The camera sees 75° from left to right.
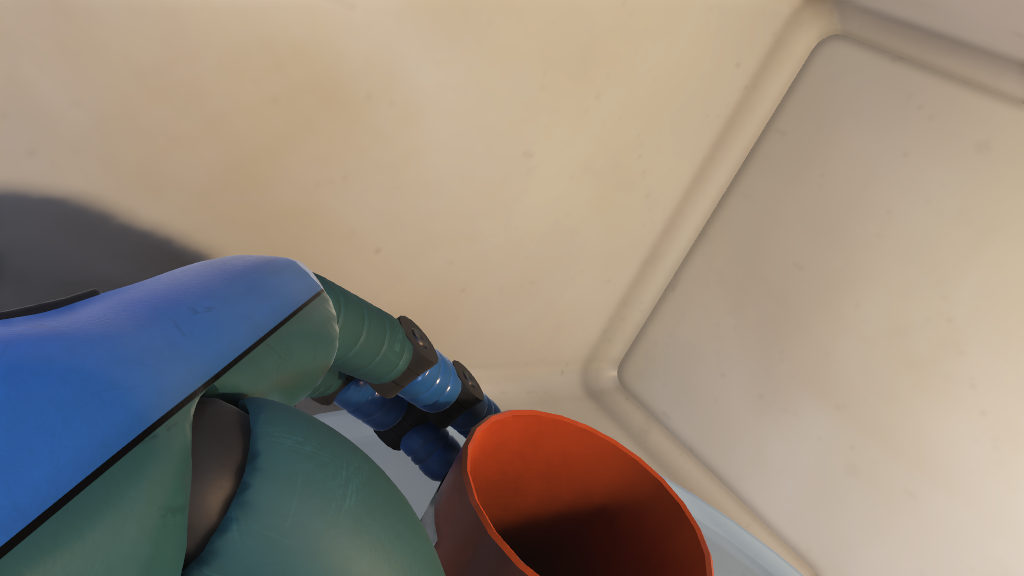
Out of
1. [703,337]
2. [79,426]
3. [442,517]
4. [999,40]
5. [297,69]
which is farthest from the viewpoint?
[703,337]

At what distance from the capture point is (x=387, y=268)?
0.239 meters

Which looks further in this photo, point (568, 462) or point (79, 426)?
point (568, 462)

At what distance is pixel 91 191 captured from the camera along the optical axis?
0.166 meters

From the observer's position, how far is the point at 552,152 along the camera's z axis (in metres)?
0.255

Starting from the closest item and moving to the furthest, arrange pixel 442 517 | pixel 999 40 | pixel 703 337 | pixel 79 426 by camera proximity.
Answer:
pixel 79 426, pixel 442 517, pixel 999 40, pixel 703 337

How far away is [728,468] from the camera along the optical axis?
32.0 centimetres

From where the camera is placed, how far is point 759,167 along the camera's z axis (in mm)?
315

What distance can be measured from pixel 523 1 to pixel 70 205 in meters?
0.138

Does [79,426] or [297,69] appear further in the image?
[297,69]

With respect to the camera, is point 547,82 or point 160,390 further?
point 547,82

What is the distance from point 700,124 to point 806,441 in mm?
148

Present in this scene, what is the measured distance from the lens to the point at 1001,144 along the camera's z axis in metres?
0.250

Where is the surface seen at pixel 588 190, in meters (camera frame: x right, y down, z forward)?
(0.032, -0.041, 0.281)

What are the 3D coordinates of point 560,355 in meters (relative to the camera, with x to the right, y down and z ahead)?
(0.025, 0.035, 0.344)

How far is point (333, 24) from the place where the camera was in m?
0.178

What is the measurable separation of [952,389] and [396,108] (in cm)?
23.1

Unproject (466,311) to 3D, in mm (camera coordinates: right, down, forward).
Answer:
(-19, 10, 279)

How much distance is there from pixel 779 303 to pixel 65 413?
0.293 meters

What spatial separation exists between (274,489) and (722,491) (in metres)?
0.282

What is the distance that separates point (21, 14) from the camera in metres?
0.138

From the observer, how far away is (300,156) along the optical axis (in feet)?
0.636

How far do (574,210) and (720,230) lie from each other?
88 millimetres
